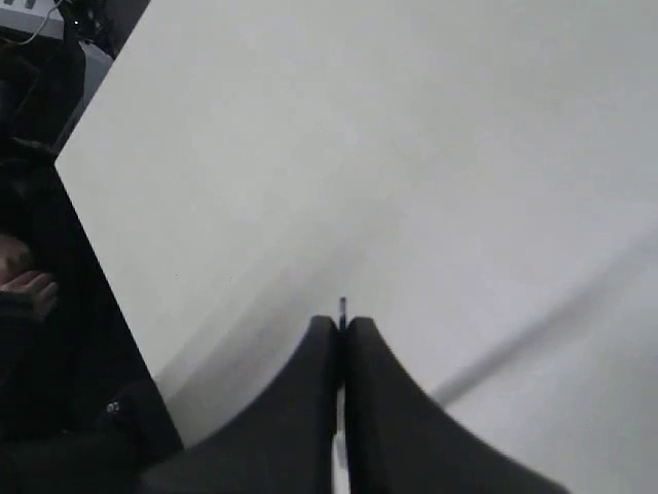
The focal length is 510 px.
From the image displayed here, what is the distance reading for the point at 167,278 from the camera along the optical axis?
0.43 m

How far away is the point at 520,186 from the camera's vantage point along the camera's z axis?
272 millimetres

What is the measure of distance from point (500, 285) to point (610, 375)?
6.4 cm

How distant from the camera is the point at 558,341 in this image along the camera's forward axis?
0.825 feet

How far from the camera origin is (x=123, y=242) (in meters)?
0.47

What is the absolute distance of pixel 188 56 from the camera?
452 mm

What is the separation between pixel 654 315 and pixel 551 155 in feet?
0.29

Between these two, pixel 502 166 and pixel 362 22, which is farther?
pixel 362 22

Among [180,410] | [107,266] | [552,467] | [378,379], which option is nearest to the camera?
[378,379]

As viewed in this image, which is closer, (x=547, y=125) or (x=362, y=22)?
(x=547, y=125)

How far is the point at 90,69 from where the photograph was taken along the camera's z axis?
1784 millimetres

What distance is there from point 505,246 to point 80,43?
189.2 centimetres

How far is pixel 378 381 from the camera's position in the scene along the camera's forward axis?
8.6 centimetres

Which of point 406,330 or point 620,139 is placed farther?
point 406,330

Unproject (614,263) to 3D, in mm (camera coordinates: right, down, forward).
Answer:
(136, 17, 242)

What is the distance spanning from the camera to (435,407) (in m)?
0.08

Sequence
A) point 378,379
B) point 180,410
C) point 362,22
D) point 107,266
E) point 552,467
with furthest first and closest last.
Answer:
point 107,266
point 180,410
point 362,22
point 552,467
point 378,379

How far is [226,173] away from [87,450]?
21.5cm

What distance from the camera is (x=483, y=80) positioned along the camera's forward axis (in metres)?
0.29

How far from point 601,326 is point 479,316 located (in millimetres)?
58

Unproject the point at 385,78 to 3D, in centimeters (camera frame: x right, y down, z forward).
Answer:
(3.7, -9.7, 33.0)

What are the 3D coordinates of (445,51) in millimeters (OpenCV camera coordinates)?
(71, -106, 308)

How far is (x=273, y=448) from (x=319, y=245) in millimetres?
279
